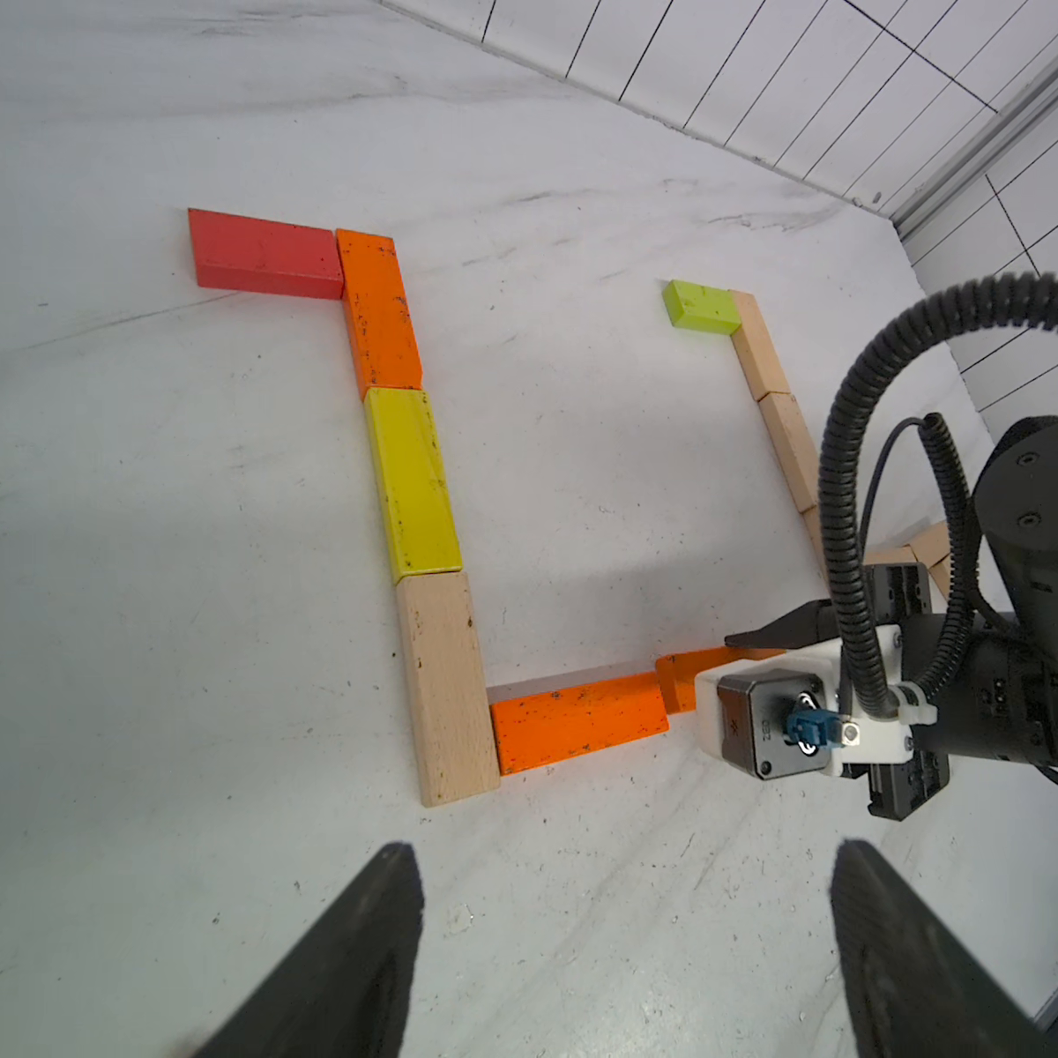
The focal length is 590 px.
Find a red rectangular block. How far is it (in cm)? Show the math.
Position in the image: (251, 255)
Endpoints: (261, 292), (269, 220)
Size in pixels = sqrt((269 - 261)^2 + (292 - 220)^2) = 72 px
True size ≈ 3.3 cm
Distance = focal length * true size / size in pixels = 590 * 3.3 / 72 = 27.0 cm
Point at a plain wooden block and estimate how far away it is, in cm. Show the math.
Position in the image: (434, 600)
Endpoints: (408, 692), (484, 682)
Size in pixels = sqrt((484 - 408)^2 + (692 - 682)^2) = 77 px
True size ≈ 3.1 cm
Distance = focal length * true size / size in pixels = 590 * 3.1 / 77 = 23.8 cm
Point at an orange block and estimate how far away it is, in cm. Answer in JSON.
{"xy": [375, 295], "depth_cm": 29.7}
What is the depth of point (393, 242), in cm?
33.4
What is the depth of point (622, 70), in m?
0.51
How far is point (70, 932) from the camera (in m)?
0.18
